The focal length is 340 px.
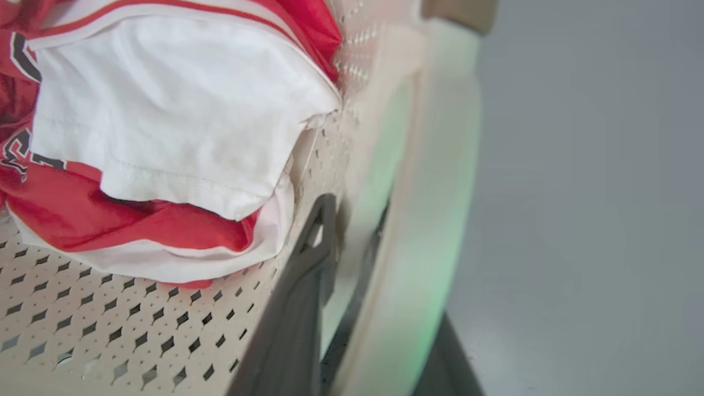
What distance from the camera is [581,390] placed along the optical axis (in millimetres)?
488

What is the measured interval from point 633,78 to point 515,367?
39.0 centimetres

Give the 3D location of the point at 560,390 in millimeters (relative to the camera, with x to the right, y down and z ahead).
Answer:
(298, 276, 490)

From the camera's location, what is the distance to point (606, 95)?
35.5 cm

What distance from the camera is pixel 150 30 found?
0.488 ft

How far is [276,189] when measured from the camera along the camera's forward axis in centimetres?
18.2

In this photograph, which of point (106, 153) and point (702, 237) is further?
point (702, 237)

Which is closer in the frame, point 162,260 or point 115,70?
point 115,70

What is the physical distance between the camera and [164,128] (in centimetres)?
16.5

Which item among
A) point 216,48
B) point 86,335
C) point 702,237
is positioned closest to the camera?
point 216,48

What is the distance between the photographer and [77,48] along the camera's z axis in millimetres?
151

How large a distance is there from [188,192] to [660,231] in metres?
0.503

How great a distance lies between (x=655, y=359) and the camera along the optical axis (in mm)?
464

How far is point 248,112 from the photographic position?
16.7 cm

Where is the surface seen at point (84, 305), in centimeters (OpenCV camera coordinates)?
(-14.9, 6.0, 18.5)

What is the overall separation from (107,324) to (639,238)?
52.4 centimetres

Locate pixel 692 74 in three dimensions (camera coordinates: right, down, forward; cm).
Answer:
(36.3, -13.0, 34.5)

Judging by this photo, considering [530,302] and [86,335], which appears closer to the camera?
[86,335]

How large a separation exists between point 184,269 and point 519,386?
0.503 metres

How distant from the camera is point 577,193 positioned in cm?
38.9

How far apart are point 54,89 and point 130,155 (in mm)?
48

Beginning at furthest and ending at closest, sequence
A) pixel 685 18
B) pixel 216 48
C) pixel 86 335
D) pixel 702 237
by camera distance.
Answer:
1. pixel 702 237
2. pixel 685 18
3. pixel 86 335
4. pixel 216 48
